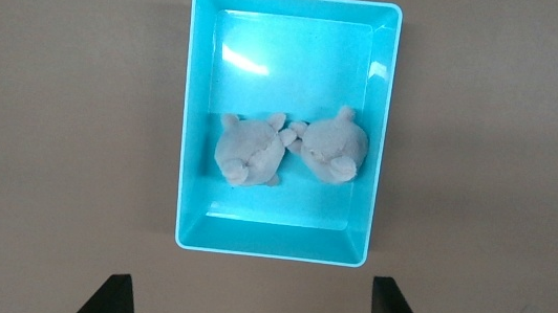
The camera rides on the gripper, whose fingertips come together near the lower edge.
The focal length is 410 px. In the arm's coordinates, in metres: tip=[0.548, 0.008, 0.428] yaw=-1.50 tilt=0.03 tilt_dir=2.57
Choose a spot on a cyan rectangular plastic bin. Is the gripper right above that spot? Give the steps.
Cyan rectangular plastic bin: at (201, 101)
Where the gripper would land: (276, 161)
Gap right in the picture ≈ -0.098 m
Gap up in the picture ≈ 0.081 m
Picture right, in the arm's axes = (cos(yaw), sin(yaw)) = (cos(-1.50), sin(-1.50)) = (0.071, -0.997)
Picture up, in the arm's axes = (-sin(yaw), cos(yaw)) = (0.997, 0.071)
Move = gap right × picture right + gap up × picture up = -0.098 × (0.071, -0.997) + 0.081 × (0.997, 0.071) = (0.074, 0.103) m
Goal = tip + move = (0.548, 0.008) + (0.074, 0.103) = (0.622, 0.111) m
Length of the move = √(0.074² + 0.103²) = 0.127 m
Lined up (within 0.02 m)? 0.127 ≥ 0.02, so no
